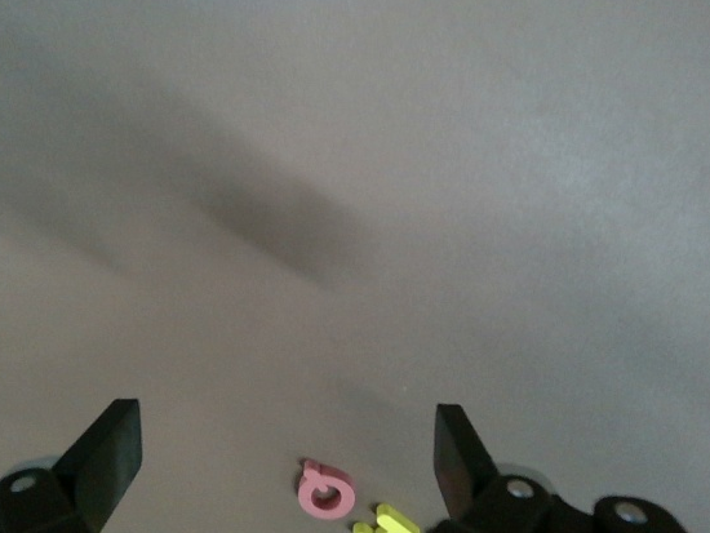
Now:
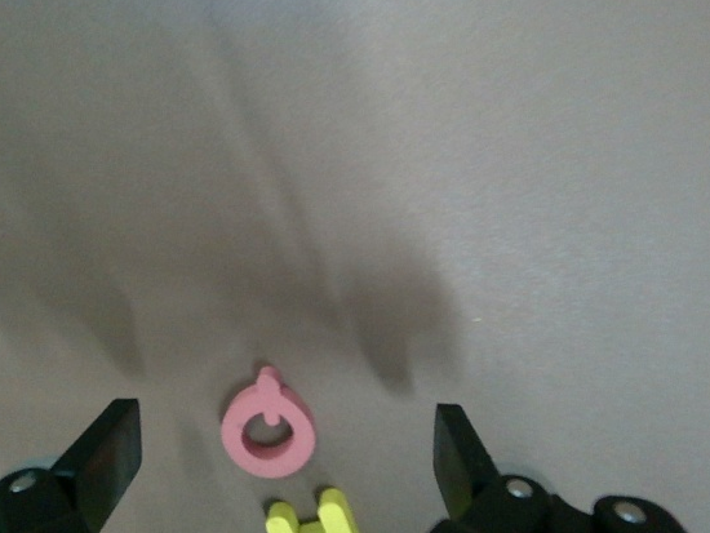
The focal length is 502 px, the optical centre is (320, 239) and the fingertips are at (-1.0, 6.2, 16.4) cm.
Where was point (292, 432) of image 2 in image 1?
[338, 491]
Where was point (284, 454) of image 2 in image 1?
[340, 503]
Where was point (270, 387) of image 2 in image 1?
[312, 473]
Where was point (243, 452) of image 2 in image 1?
[317, 509]
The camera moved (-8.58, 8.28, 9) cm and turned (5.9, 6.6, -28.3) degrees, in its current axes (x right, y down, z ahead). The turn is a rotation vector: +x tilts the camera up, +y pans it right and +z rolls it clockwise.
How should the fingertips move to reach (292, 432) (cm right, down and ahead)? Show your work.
Match in image 1: (338, 491)
Lens distortion: small
With the camera's turn undone = (338, 491) rotated by (-5.9, -6.6, 28.3) degrees = (137, 524)
Parallax in x = 137 − 292 = -155 px
Pixels from centre = 137 − 320 = -183 px
Depth = (focal length × move right − pixels from centre × move ahead) ÷ parallax = (502 × (-8.58) − (-183) × 9) ÷ (-155) = (-4307.16 − (-1647)) ÷ (-155) = -2660.16 ÷ (-155) = 17.2 cm
Right of the camera = (x − centre x) × depth ÷ focal length = (292 − 320) × 17.2 ÷ 502 = -1.0 cm
Down from the camera = (y − centre y) × depth ÷ focal length = (432 − 239) × 17.2 ÷ 502 = 6.6 cm
Offset = (right, down, depth) − fingertips = (-1.0, 6.6, 17.2) − (-1.0, 6.2, 16.4) = (0.0, 0.4, 0.8) cm
Between the fingers? maybe
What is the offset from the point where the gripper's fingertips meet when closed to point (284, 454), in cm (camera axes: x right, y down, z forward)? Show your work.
Match in image 1: (340, 503)
Lens distortion: small
With the camera's turn undone = (340, 503) rotated by (-5.9, -6.6, 28.3) degrees = (133, 537)
Parallax in x = 133 − 284 = -151 px
Pixels from centre = 133 − 320 = -187 px
Depth = (focal length × move right − pixels from centre × move ahead) ÷ parallax = (502 × (-8.58) − (-187) × 9) ÷ (-151) = (-4307.16 − (-1683)) ÷ (-151) = -2624.16 ÷ (-151) = 17.4 cm
Right of the camera = (x − centre x) × depth ÷ focal length = (284 − 320) × 17.4 ÷ 502 = -1.2 cm
Down from the camera = (y − centre y) × depth ÷ focal length = (454 − 239) × 17.4 ÷ 502 = 7.5 cm
Offset = (right, down, depth) − fingertips = (-1.2, 7.5, 17.4) − (-1.0, 6.2, 16.4) = (-0.2, 1.3, 1.0) cm
Between the fingers? maybe
